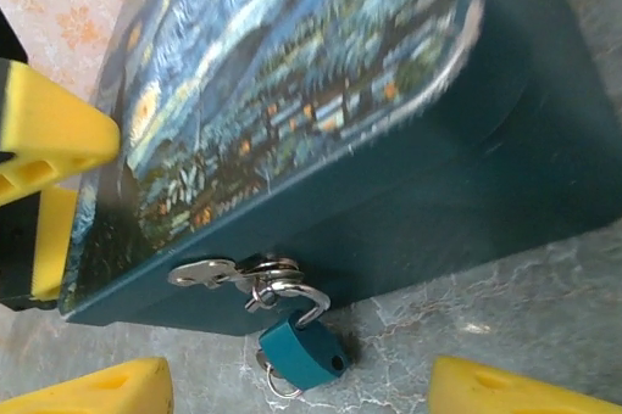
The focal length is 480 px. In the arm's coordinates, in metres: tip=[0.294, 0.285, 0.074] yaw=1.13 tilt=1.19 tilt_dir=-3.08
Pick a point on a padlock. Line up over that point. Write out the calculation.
Padlock: pixel (306, 353)
Going straight down, the gripper lands at: (464, 398)
Gap right in the image ≈ -0.038 m
Gap up in the image ≈ 0.014 m
Image right, in the arm's axes = (cos(yaw), sin(yaw)) = (cos(1.13), sin(1.13)) = (0.427, 0.904)
Image up, in the arm's axes = (-sin(yaw), cos(yaw)) = (-0.904, 0.427)
Move = gap right · image right + gap up · image up = -0.038 · (0.427, 0.904) + 0.014 · (-0.904, 0.427) = (-0.029, -0.028) m
Target = tip + move = (0.294, 0.285) + (-0.029, -0.028) = (0.265, 0.257) m
Distance to move = √((-0.029)² + (-0.028)²) = 0.040 m
Already lined up (within 0.02 m)? 0.040 ≥ 0.02, so no
